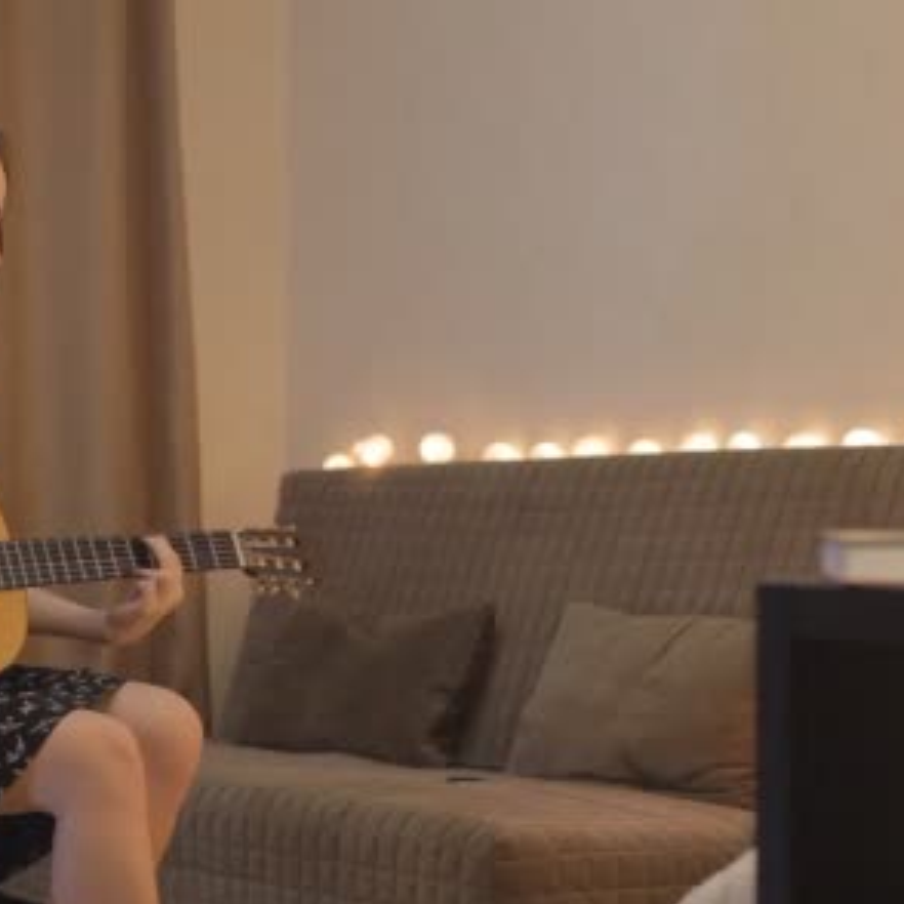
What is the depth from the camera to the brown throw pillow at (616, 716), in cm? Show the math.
Edges: (513, 733), (756, 733)
Actual size parallel to the image plane ≈ 32.2 cm
Size in pixels = 756 - 513 = 243 px
Focal length ≈ 2380 px
Distance from the camera = focal length × actual size / size in pixels = 2380 × 32.2 / 243 = 315.4 cm
